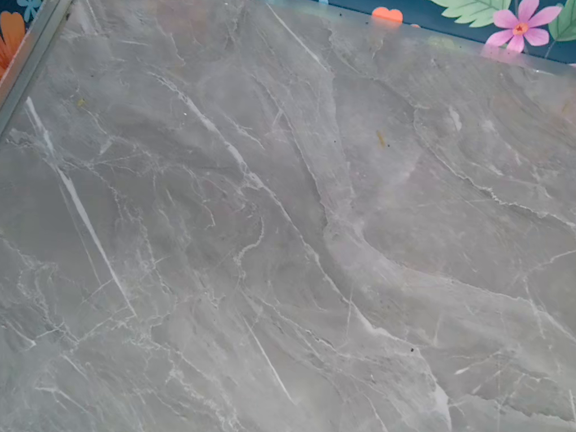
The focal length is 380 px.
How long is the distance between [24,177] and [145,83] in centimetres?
12.4

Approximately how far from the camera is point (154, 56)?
0.369m

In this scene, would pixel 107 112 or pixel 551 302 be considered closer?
pixel 551 302

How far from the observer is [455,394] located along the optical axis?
0.263m

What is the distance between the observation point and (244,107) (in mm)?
353

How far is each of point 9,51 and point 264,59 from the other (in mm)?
267

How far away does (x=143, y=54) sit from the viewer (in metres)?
0.369

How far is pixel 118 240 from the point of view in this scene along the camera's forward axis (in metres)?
0.294

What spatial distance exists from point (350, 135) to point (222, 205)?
0.128 meters

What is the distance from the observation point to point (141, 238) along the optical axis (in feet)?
0.971

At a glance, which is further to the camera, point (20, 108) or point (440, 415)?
point (20, 108)

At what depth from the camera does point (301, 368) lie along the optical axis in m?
0.264

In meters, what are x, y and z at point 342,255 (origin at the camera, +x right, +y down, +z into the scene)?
(0.043, 0.031, 0.302)

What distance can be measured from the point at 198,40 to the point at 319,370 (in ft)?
0.986

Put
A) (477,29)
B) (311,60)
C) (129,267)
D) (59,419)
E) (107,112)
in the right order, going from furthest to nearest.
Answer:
(477,29), (311,60), (107,112), (129,267), (59,419)

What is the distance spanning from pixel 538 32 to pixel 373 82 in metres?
0.185

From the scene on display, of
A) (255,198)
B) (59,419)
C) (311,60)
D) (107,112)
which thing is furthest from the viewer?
(311,60)

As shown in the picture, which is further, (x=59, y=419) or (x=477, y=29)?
(x=477, y=29)

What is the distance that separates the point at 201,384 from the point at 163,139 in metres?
0.192

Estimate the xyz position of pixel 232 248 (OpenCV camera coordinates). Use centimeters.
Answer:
(-4.4, 2.5, 29.8)

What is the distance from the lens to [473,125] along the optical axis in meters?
0.363

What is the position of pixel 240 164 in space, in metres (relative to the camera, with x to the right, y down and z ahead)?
(-0.041, -0.038, 0.329)

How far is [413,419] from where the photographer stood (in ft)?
0.834
